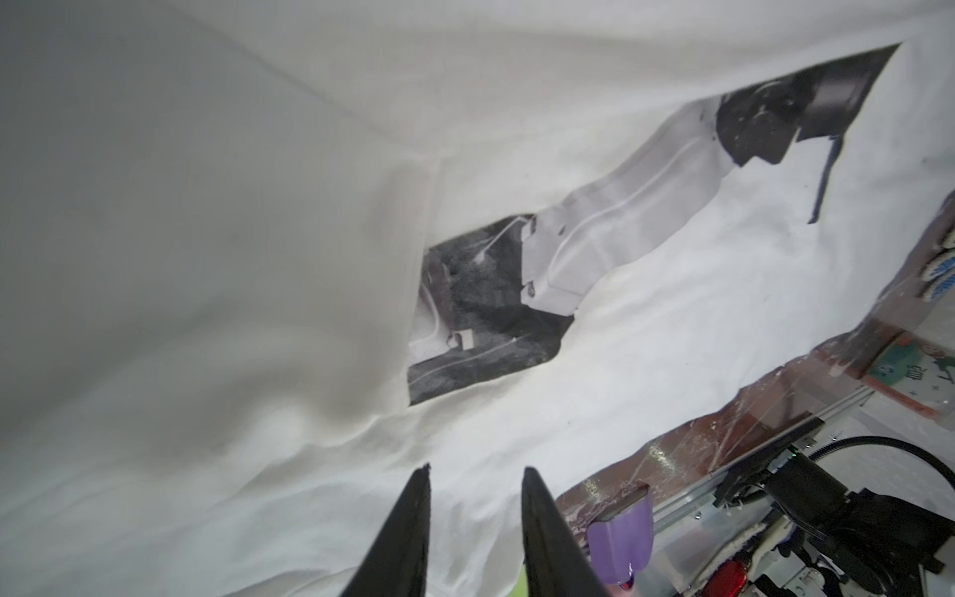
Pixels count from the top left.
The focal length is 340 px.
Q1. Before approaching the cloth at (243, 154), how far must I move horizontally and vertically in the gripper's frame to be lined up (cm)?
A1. 4.7 left and 8.1 up

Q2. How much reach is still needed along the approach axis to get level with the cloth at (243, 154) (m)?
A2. 0.013

